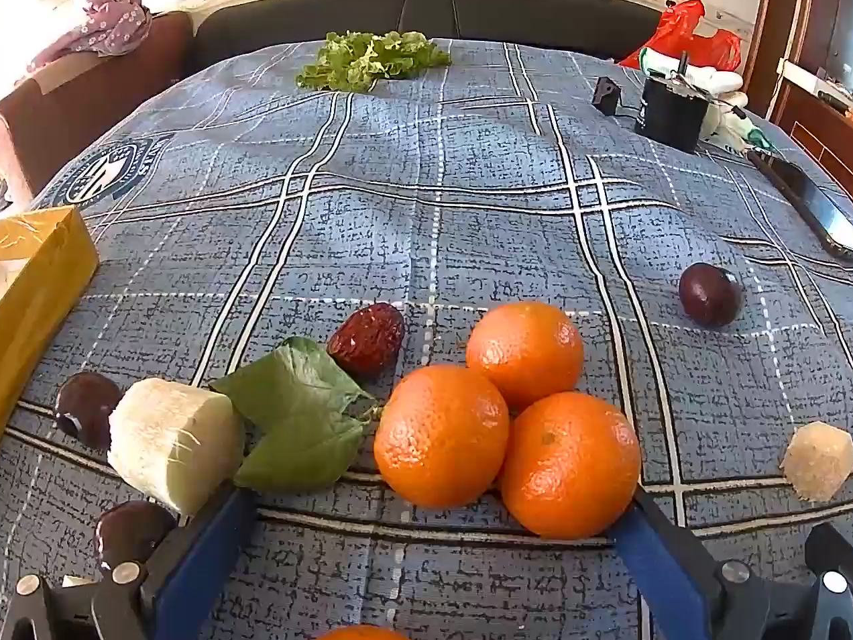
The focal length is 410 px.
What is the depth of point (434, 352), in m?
0.143
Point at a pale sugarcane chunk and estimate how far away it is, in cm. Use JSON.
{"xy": [176, 441], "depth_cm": 8.6}
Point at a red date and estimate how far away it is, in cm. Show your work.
Position in the image: (367, 339)
Edges: (348, 317), (394, 363)
Size in the image = √((394 − 348)² + (363 − 317)²) = 65 px
Physical size ≈ 2.1 cm
Distance = focal length × physical size / size in the image = 410 × 2.1 / 65 = 13.2 cm
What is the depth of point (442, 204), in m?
0.191
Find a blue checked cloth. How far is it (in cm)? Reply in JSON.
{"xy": [434, 193], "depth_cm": 19.9}
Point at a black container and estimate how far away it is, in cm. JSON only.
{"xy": [670, 107], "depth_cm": 23.4}
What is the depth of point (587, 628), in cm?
8.8
